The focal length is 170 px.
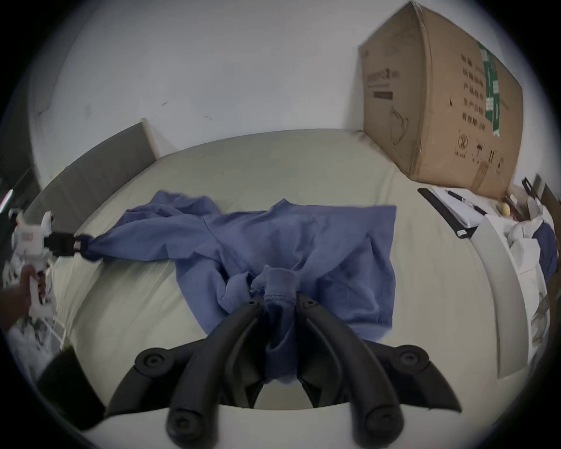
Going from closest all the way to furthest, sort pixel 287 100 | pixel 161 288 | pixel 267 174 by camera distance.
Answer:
pixel 161 288, pixel 267 174, pixel 287 100

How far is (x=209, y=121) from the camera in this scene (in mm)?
891

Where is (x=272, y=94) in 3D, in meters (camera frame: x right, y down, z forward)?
(-0.042, -0.720, 0.739)

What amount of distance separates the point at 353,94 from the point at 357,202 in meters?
0.79

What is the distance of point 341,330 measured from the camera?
2.50 inches

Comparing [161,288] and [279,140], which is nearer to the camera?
[161,288]

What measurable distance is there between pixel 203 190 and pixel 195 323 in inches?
13.14

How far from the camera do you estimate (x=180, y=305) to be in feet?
0.55

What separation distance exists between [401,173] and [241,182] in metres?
0.43

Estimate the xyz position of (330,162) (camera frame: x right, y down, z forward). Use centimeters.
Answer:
(14.2, -17.6, 43.1)

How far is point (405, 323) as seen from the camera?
0.13 meters

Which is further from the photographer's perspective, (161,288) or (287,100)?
(287,100)

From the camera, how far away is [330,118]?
0.78 meters

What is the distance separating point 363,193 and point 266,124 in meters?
0.82

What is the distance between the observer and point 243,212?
0.932 feet

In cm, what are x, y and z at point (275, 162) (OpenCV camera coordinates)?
(-1.2, -18.4, 46.7)

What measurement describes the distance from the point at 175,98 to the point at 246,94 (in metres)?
0.55

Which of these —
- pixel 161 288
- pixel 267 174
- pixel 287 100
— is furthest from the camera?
pixel 287 100

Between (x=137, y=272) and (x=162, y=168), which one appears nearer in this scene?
(x=137, y=272)

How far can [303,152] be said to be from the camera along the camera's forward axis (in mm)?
510

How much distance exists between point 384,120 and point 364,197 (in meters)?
0.46

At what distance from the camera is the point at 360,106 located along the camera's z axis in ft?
2.25

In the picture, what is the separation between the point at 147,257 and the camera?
21.2cm
